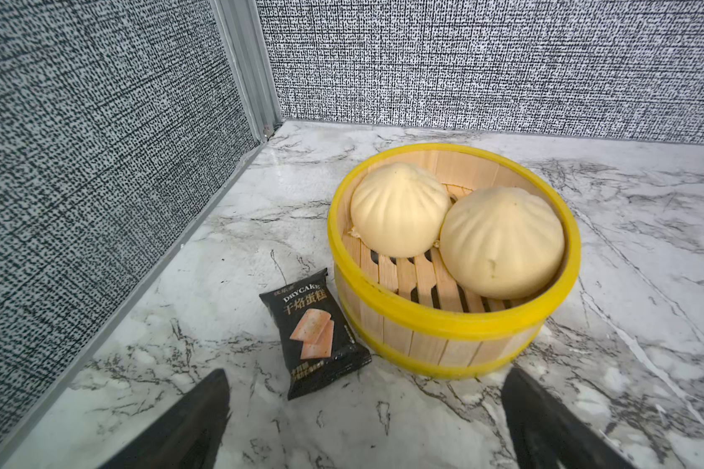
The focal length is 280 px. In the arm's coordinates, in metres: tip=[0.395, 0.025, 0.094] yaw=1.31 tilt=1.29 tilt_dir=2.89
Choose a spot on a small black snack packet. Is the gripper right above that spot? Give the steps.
Small black snack packet: pixel (315, 336)
Where the gripper would land: (365, 451)
Offset right in the image ≈ -0.031 m
Offset up in the image ≈ 0.053 m
Image right, in the arm's axes = (cos(yaw), sin(yaw)) = (cos(1.31), sin(1.31)) = (0.258, 0.966)
Image up, in the arm's axes = (-sin(yaw), cos(yaw)) = (-0.966, 0.258)
Move = offset right × image right + offset up × image up = -0.031 × (0.258, 0.966) + 0.053 × (-0.966, 0.258) = (-0.059, -0.016) m
Goal = tip + move = (0.395, 0.025) + (-0.059, -0.016) = (0.336, 0.009) m
Length of the move = √((-0.059)² + (-0.016)²) = 0.061 m
Lined up (within 0.02 m)? 0.061 ≥ 0.02, so no
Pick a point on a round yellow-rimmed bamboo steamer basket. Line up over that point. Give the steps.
Round yellow-rimmed bamboo steamer basket: pixel (450, 319)
Where the gripper would land: (365, 451)
Offset right in the image ≈ 0.044 m
Offset up in the image ≈ 0.037 m
Image right, in the arm's axes = (cos(yaw), sin(yaw)) = (cos(1.31), sin(1.31)) = (0.258, 0.966)
Image up, in the arm's axes = (-sin(yaw), cos(yaw)) = (-0.966, 0.258)
Move = offset right × image right + offset up × image up = 0.044 × (0.258, 0.966) + 0.037 × (-0.966, 0.258) = (-0.024, 0.052) m
Goal = tip + move = (0.395, 0.025) + (-0.024, 0.052) = (0.371, 0.077) m
Length of the move = √((-0.024)² + 0.052²) = 0.057 m
Already lined up (within 0.02 m)? 0.057 ≥ 0.02, so no
